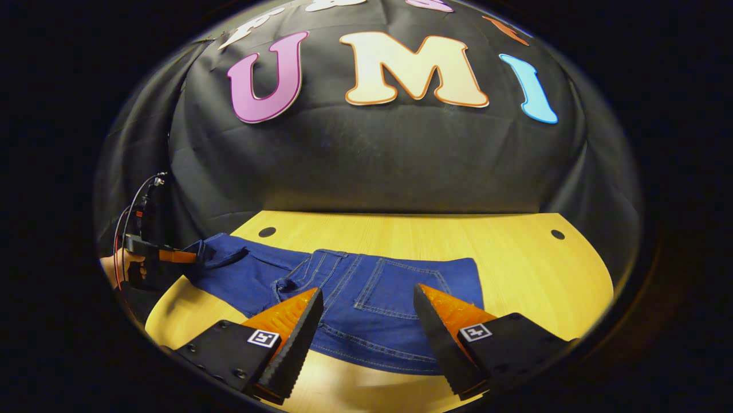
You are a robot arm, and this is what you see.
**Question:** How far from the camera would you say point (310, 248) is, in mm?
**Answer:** 404 mm from the camera.

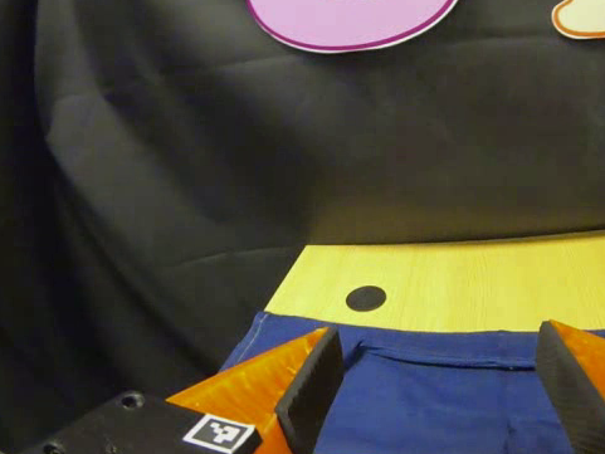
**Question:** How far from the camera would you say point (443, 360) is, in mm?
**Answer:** 387 mm from the camera.

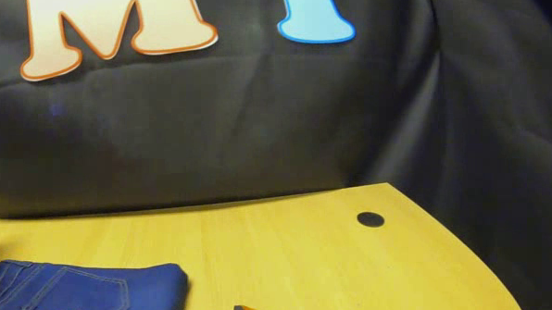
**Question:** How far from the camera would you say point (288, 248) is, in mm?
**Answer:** 459 mm from the camera.

